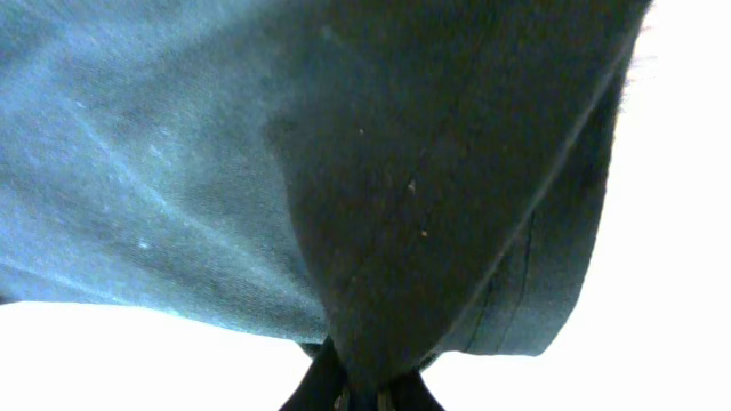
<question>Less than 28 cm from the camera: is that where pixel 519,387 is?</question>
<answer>Yes</answer>
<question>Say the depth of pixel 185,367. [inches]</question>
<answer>Approximately 7.4 in</answer>
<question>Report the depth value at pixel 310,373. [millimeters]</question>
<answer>Approximately 65 mm</answer>
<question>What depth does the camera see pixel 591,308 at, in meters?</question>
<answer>Approximately 0.104 m</answer>
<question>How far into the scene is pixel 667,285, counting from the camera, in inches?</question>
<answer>Approximately 3.7 in</answer>
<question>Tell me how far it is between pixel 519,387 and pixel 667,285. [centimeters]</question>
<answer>Approximately 5.9 cm</answer>
